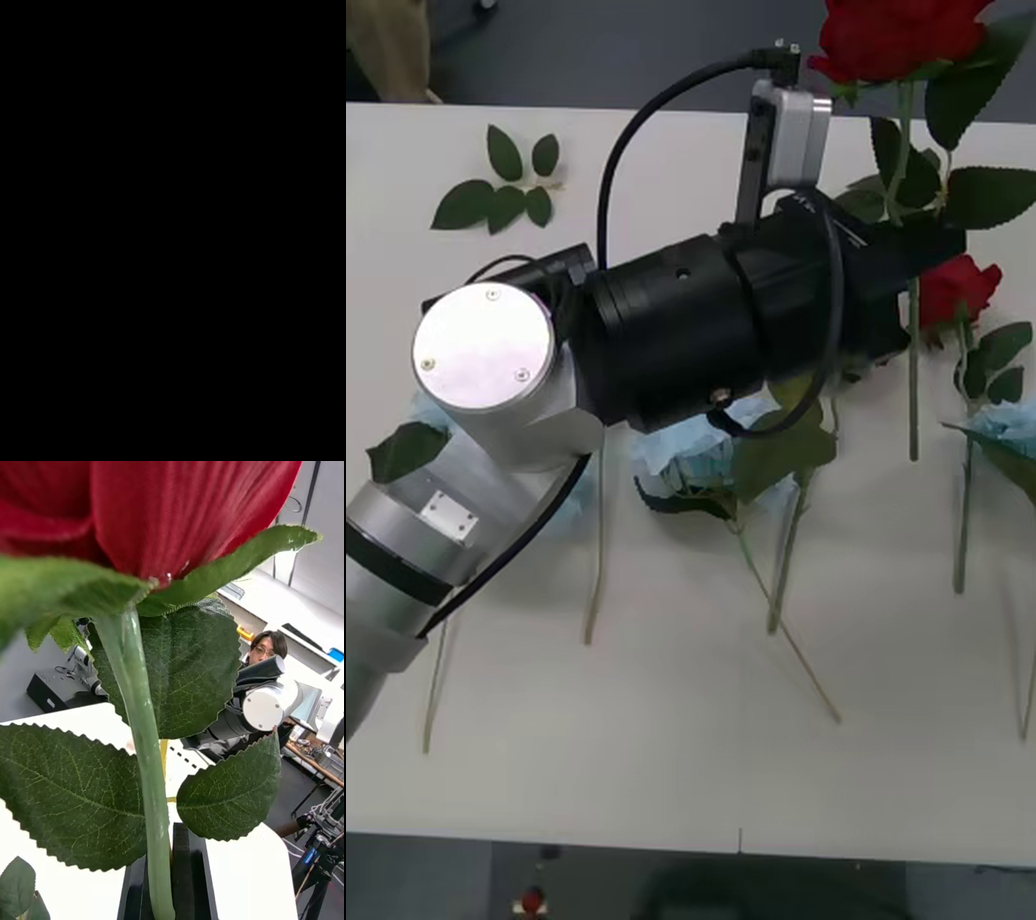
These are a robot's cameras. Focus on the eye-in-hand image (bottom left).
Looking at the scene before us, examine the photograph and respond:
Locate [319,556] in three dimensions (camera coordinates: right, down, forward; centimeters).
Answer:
(210.3, -189.5, 393.2)

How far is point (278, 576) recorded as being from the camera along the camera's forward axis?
539.3 centimetres

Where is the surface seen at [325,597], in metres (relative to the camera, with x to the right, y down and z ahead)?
(2.775, -1.665, 4.981)

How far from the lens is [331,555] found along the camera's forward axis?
3.73 metres

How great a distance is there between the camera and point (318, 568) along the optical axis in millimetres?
4253

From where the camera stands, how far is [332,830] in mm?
1001

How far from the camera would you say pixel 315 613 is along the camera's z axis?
530.7cm

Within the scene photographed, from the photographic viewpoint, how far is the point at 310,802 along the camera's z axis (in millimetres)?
3830

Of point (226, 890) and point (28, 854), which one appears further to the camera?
point (226, 890)

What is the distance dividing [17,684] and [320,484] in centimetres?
346.2

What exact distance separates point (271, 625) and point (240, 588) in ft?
3.35

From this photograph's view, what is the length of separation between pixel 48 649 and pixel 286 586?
4562mm

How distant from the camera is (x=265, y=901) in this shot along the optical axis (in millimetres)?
577

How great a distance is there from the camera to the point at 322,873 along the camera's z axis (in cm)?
91.3

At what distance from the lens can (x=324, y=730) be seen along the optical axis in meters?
0.42

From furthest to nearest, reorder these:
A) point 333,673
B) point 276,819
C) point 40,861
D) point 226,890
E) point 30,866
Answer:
point 333,673 → point 276,819 → point 226,890 → point 40,861 → point 30,866

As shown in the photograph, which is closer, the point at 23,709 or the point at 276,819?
the point at 23,709

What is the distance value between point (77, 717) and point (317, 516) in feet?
12.32

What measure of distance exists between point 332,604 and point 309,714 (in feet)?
18.36

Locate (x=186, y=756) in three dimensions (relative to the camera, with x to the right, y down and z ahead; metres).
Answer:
(0.045, 0.180, 0.772)

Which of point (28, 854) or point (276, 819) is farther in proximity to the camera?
point (276, 819)

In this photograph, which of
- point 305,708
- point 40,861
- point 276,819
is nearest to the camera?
point 40,861

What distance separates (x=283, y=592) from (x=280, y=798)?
3951 mm
